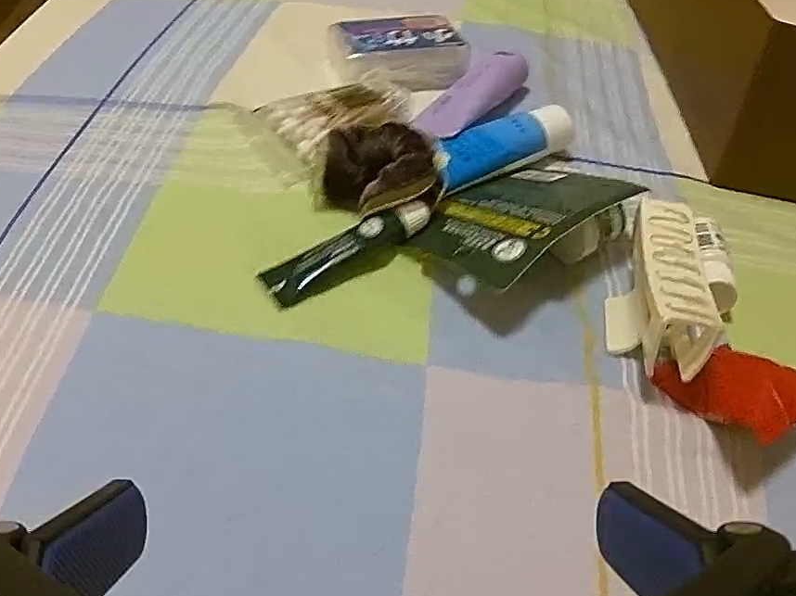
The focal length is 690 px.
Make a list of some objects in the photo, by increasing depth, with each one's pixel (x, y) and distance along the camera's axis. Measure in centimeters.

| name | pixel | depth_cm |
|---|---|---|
| white plastic clip | [671, 304] | 24.7 |
| white bottle | [714, 256] | 30.3 |
| dark green packet | [493, 231] | 30.4 |
| dark brown hair scrunchie | [366, 169] | 32.4 |
| blue tube | [485, 150] | 35.7 |
| purple tube | [491, 79] | 40.2 |

